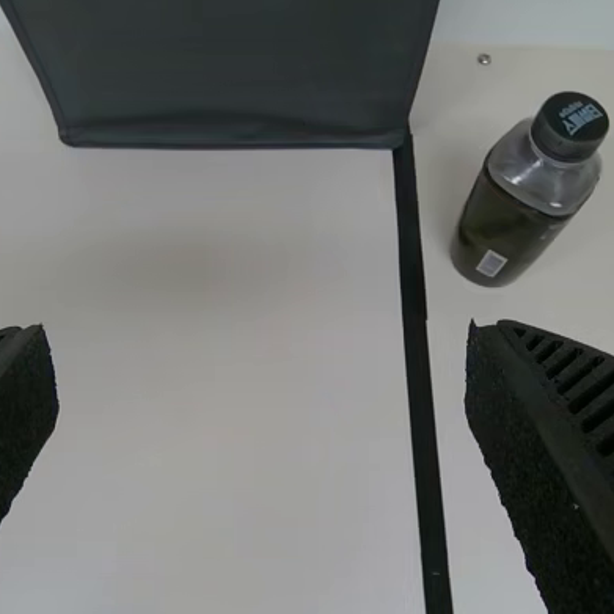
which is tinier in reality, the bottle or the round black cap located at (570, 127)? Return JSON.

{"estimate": "round black cap"}

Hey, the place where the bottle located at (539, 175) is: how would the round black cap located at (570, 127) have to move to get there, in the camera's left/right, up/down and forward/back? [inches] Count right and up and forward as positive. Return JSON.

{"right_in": -0.3, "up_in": -0.9, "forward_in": 1.0}

